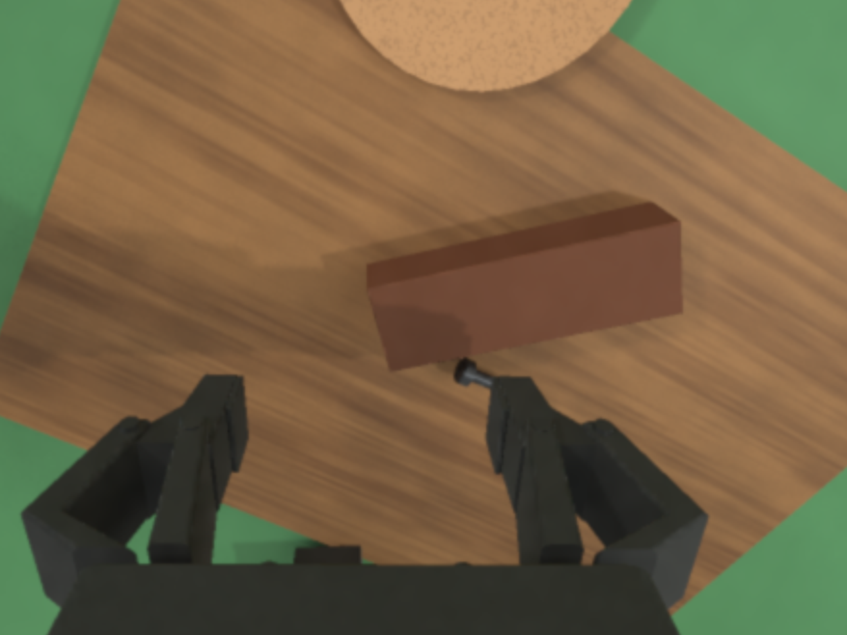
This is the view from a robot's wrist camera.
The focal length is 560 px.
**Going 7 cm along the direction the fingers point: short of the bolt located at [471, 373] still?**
No.

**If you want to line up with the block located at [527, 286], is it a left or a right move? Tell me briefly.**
I'd say right.

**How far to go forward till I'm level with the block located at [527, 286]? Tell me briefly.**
I'd say 1.7 cm.

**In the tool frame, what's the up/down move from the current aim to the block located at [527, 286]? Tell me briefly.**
3.0 cm up in the tool frame.

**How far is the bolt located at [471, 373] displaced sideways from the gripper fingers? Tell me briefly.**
Roughly 3.5 cm to the right.

